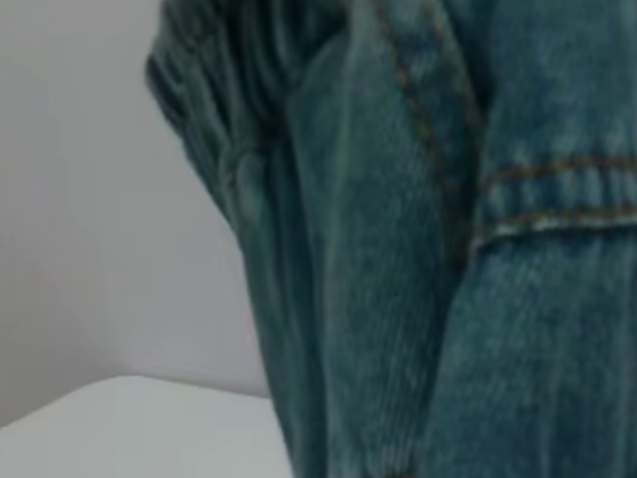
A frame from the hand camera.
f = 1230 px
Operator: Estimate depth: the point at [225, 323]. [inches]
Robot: 27.5 inches.
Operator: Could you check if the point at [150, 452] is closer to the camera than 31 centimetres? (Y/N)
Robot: N.
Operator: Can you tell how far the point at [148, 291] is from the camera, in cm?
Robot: 72.5 centimetres.
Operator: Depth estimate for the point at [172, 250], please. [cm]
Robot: 70.2 centimetres.
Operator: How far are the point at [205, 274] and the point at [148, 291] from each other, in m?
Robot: 0.049 metres.
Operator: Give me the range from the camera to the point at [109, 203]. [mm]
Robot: 718 millimetres.
